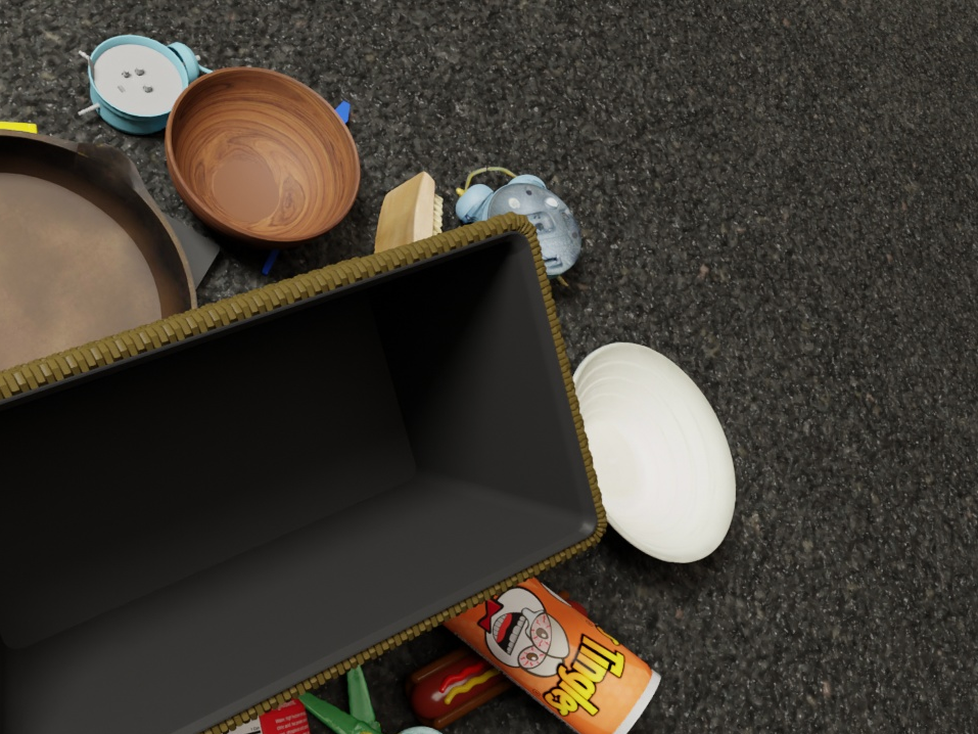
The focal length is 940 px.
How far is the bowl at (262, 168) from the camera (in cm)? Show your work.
Endpoints: (166, 157), (359, 157)
True size ≈ 14.7 cm
Size in the image = 359 − 166 = 193 px
Depth = focal length × true size / size in the image = 940 × 14.7 / 193 = 71.6 cm
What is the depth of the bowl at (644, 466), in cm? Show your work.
Endpoints: (634, 343), (688, 563)
True size ≈ 17.9 cm
Size in the image = √((688 − 634)² + (563 − 343)²) = 227 px
Depth = focal length × true size / size in the image = 940 × 17.9 / 227 = 74.1 cm
